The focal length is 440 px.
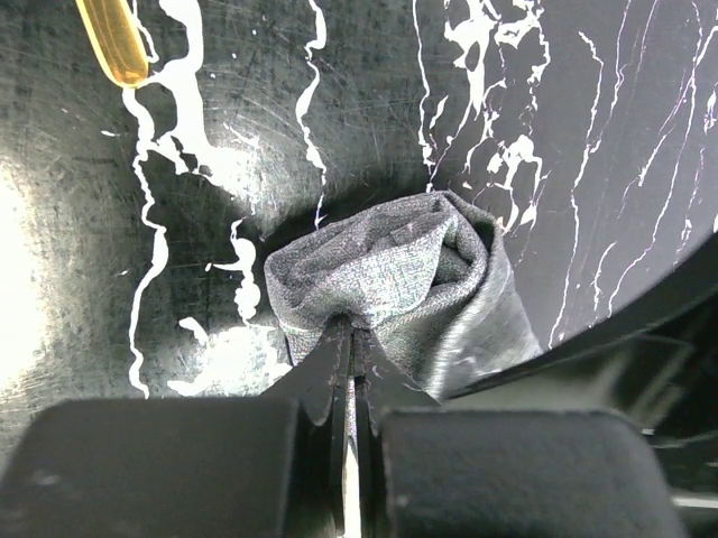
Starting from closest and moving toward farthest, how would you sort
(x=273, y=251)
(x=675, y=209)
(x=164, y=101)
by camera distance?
(x=164, y=101), (x=273, y=251), (x=675, y=209)

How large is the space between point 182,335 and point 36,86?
78 mm

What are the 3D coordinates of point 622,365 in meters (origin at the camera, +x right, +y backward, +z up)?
(0.085, -0.142, -0.030)

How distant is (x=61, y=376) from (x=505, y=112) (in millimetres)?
177

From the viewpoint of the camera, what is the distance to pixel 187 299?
0.454 feet

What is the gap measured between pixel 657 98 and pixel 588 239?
0.073 m

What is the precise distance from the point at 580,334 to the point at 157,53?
0.508 feet

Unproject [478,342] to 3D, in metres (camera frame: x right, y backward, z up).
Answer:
(0.045, -0.168, -0.027)

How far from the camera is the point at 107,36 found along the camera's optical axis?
10.5 cm

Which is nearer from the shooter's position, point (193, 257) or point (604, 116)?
point (193, 257)

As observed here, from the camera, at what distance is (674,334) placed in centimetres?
13.1

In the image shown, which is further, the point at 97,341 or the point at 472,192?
the point at 472,192

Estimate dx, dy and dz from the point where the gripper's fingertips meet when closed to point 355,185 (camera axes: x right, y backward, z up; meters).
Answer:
(0.000, -0.002, 0.050)

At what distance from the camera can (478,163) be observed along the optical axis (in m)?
0.172

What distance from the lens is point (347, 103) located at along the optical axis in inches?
5.49

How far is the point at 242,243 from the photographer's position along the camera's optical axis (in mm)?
140

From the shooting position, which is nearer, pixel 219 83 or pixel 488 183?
pixel 219 83

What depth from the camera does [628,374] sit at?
0.468ft

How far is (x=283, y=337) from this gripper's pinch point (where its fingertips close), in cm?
2.8

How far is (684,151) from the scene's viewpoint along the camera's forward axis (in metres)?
0.233

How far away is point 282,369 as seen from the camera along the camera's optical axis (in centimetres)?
16.4

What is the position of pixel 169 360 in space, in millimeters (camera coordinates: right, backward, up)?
(-62, -143, -29)

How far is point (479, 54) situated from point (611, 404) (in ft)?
0.432

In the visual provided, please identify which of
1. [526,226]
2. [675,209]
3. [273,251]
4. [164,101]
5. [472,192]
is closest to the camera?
[164,101]

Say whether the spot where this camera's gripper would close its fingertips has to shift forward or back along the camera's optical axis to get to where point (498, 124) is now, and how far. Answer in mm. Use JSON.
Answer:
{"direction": "forward", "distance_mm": 21}

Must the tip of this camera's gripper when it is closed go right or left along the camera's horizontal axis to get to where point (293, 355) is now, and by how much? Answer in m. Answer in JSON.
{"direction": "left", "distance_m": 0.021}
